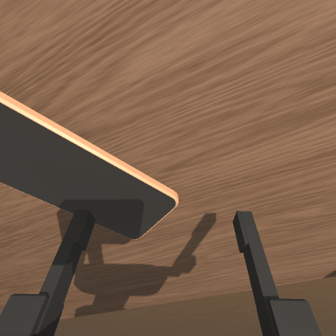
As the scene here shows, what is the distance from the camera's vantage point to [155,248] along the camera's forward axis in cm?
20.8

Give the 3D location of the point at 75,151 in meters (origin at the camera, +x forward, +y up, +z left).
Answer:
(0.128, 0.011, 0.061)

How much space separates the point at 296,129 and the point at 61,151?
0.15 m

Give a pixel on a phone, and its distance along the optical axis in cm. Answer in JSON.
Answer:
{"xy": [61, 166], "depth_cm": 13.6}

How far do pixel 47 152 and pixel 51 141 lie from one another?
1.1 centimetres

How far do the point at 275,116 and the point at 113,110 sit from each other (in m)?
0.10

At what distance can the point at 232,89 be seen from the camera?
0.11m

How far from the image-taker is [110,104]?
0.12 metres

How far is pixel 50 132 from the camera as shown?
0.394ft

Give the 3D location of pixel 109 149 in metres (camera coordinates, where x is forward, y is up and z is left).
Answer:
(0.135, 0.014, 0.041)

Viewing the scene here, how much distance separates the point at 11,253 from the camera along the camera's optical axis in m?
0.23

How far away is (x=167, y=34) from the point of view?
9.3 cm

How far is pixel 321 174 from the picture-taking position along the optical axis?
0.462ft

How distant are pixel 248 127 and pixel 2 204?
0.21 meters

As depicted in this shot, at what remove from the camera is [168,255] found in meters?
0.21
